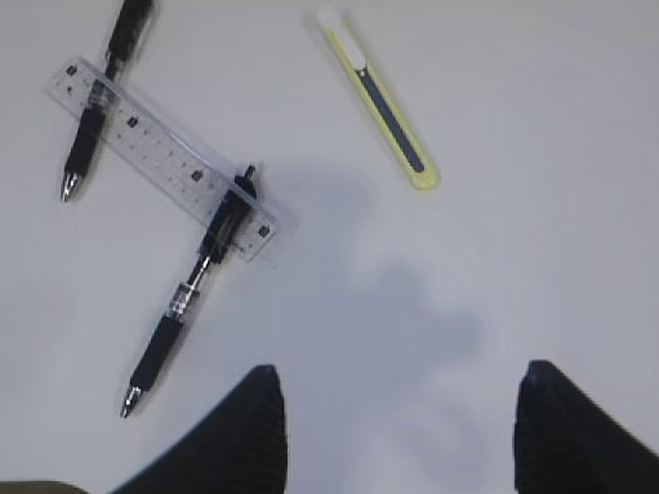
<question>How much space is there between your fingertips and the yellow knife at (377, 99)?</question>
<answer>27.0 centimetres.</answer>
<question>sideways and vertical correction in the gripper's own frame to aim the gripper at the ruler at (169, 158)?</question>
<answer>12.1 centimetres left, then 2.6 centimetres down.</answer>
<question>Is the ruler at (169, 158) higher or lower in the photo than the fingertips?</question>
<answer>Higher.</answer>
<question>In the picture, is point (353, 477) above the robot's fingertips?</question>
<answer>No.</answer>
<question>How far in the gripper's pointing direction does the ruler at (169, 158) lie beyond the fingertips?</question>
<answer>24.5 centimetres.</answer>
